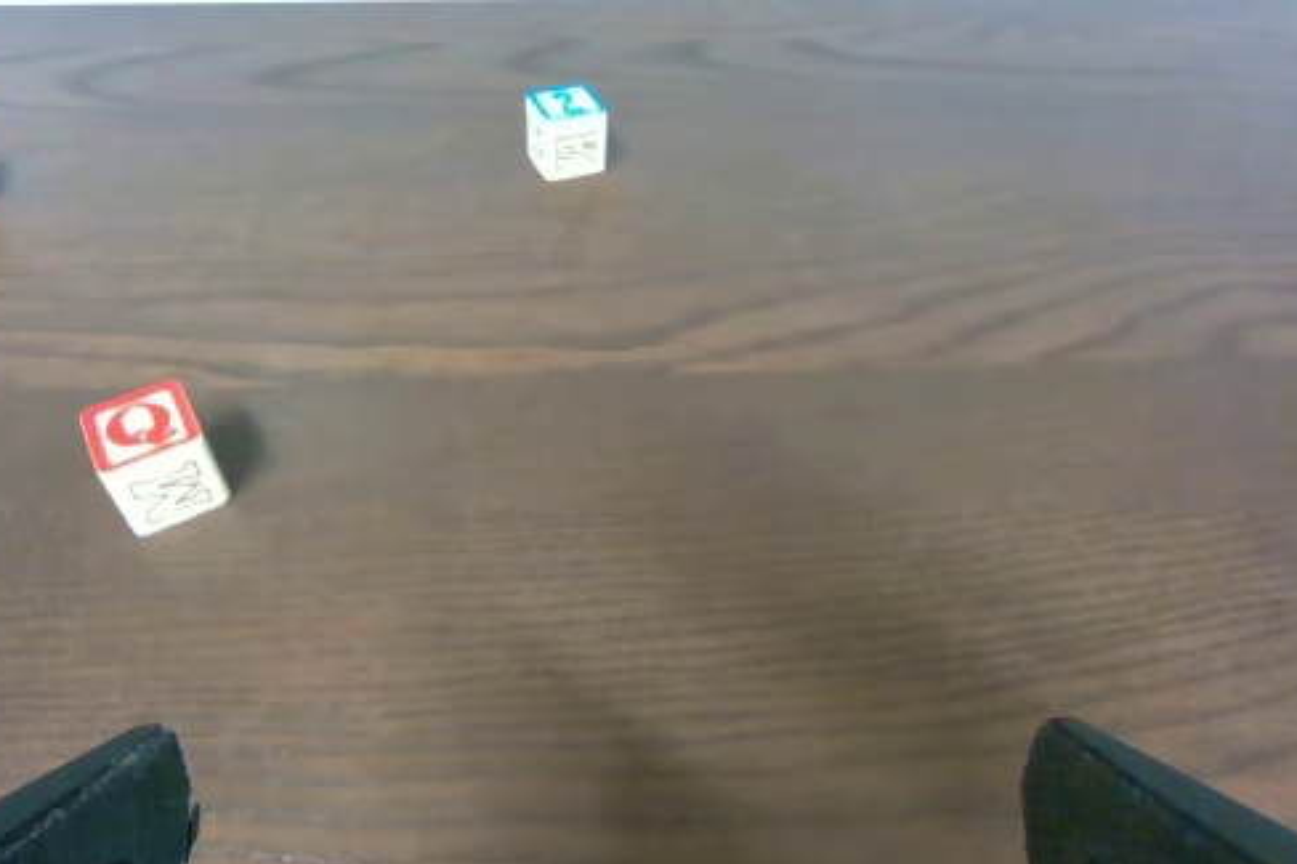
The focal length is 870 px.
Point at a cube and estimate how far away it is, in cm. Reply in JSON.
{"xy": [155, 463], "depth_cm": 25.3}
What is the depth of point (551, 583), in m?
0.26
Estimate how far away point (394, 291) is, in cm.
34.5
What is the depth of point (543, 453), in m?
0.29
